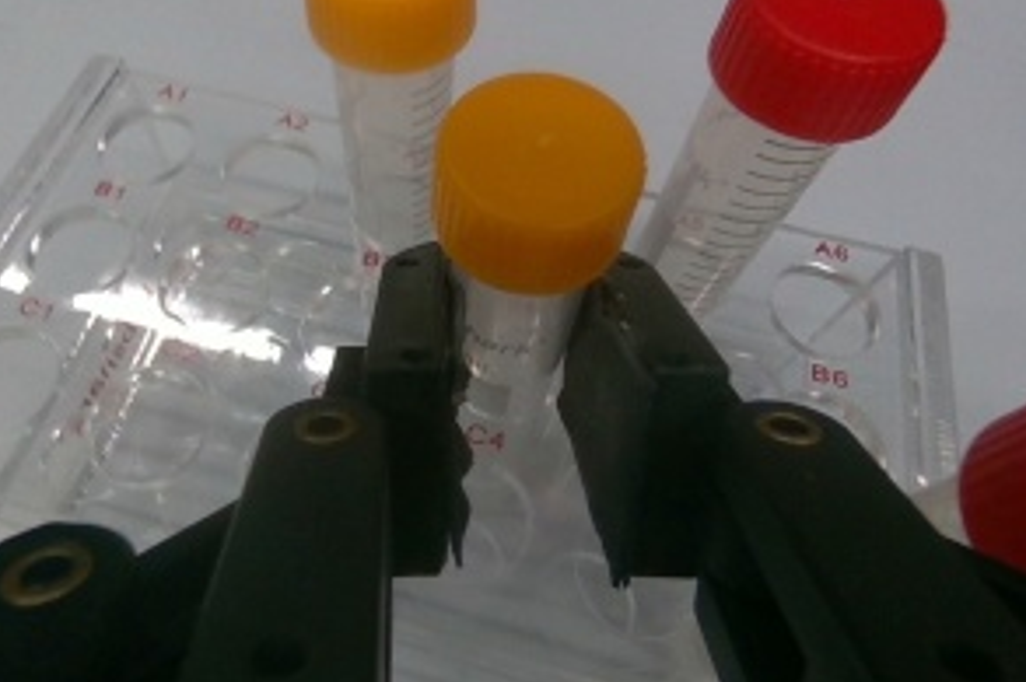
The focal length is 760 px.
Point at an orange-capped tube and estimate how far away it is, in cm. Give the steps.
Position in the image: (537, 187)
Edges: (439, 229), (625, 229)
Apparent span = 625 - 439 = 186 px
True span ~ 1.5 cm
Depth = focal length * true span / apparent span = 760 * 1.5 / 186 = 6.1 cm
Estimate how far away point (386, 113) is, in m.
0.100
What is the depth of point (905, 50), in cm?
7.2
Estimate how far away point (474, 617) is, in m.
0.160
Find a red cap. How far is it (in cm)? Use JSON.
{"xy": [828, 40], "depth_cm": 7.3}
